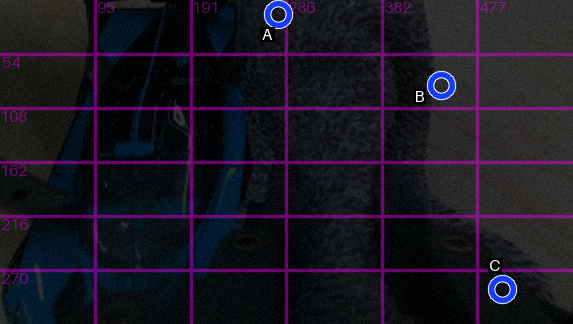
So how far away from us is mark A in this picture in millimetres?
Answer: 83 mm
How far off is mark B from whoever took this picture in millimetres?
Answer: 157 mm
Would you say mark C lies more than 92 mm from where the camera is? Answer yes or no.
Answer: no
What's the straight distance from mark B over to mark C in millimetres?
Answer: 121 mm
